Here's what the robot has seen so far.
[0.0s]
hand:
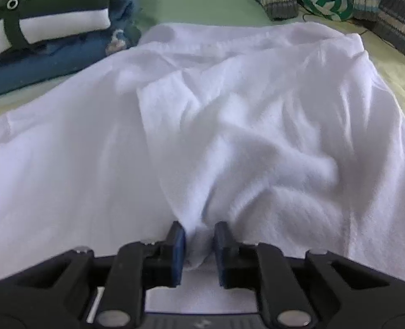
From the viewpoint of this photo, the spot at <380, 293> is 2.5 inches away.
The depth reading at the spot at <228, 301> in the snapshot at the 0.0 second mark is 5.6 inches.
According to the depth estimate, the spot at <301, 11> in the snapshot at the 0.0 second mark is 12.7 inches from the camera.
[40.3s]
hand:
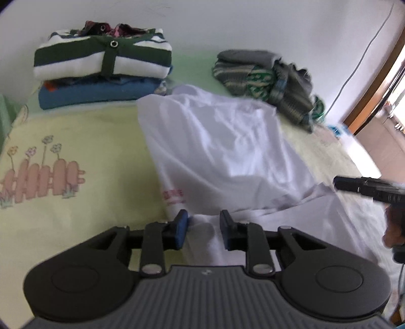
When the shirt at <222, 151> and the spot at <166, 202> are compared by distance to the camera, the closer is the spot at <166, 202>.
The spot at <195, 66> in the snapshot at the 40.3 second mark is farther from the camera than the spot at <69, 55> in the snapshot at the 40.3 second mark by 11.0 inches.
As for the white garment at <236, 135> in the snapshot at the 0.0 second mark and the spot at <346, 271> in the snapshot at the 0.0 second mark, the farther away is the white garment at <236, 135> in the snapshot at the 0.0 second mark.
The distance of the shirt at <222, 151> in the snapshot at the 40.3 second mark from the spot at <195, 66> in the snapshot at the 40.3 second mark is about 13.2 inches.
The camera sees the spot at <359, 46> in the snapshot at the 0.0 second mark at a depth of 9.1 inches.
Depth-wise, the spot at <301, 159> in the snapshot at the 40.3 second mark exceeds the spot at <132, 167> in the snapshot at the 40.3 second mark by 4.2 inches.
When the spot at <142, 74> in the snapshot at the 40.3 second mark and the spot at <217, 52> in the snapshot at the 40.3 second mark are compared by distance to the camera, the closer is the spot at <142, 74> in the snapshot at the 40.3 second mark.
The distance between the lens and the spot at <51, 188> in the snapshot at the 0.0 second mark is 8.0 inches.
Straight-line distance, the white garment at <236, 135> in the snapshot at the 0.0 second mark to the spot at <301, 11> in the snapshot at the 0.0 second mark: 9.3 inches.
